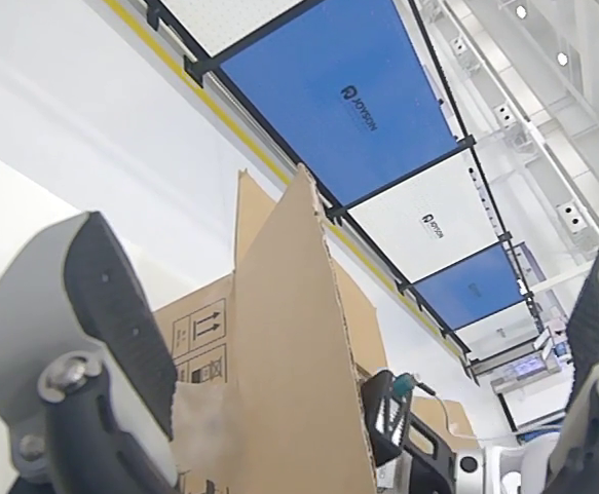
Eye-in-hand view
distance camera to the point at column 210, row 141: 2.31 m
distance camera to the point at column 563, row 103: 8.55 m
distance camera to the point at column 421, row 113: 2.91 m
